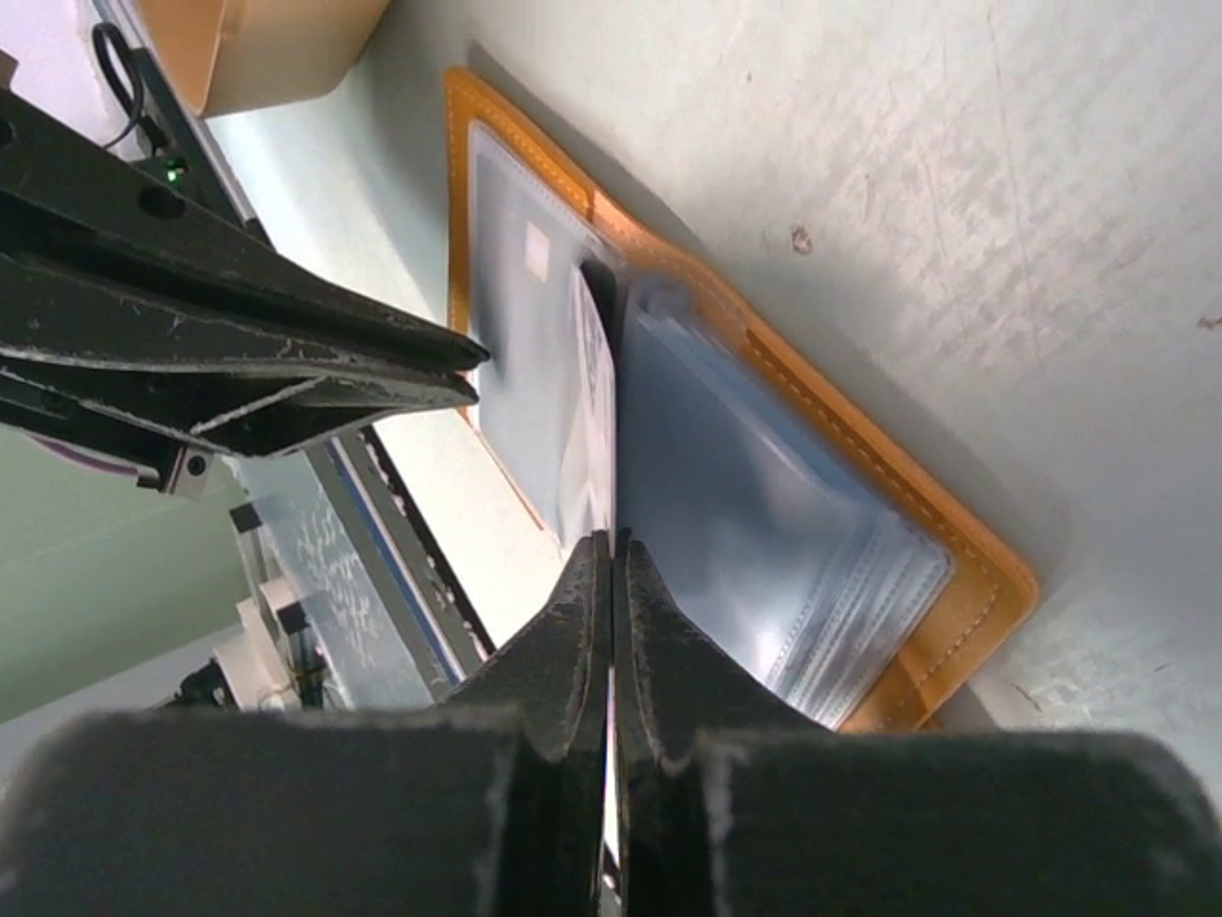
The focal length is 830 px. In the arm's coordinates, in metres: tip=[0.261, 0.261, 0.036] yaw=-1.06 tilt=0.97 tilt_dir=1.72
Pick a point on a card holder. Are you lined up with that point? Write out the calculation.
Card holder: at (976, 602)
Spot straight below the gripper: (684, 518)
Offset right in the picture ≈ 0.054 m
Offset up in the picture ≈ 0.016 m, ignoring height (the point only appears below the landing spot because of the viewpoint)
Picture right, in the arm's axes = (cos(yaw), sin(yaw)) = (cos(-1.06), sin(-1.06)) = (0.489, -0.872)
Picture up, in the arm's axes = (-sin(yaw), cos(yaw)) = (0.872, 0.489)
Move = offset right × picture right + offset up × picture up = 0.054 × (0.489, -0.872) + 0.016 × (0.872, 0.489) = (0.040, -0.039) m
Goal = tip + move = (0.261, 0.261) + (0.040, -0.039) = (0.301, 0.222) m
Length of the move = √(0.040² + (-0.039)²) = 0.056 m
Lined up (within 0.02 m)? 0.056 ≥ 0.02, so no
